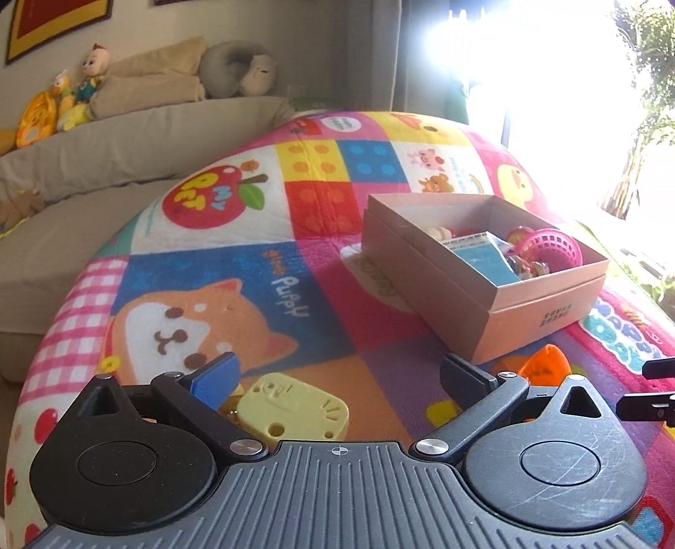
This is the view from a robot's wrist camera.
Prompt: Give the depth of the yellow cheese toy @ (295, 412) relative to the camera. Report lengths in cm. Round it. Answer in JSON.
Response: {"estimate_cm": 14}

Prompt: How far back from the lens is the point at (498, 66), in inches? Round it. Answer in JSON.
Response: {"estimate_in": 85}

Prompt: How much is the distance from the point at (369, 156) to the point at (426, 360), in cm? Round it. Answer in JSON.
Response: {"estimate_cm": 37}

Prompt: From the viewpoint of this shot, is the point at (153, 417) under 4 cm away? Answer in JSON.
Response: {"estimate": false}

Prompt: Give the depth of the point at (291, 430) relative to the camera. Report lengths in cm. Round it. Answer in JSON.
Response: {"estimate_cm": 14}

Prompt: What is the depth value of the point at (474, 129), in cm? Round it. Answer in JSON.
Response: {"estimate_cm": 63}

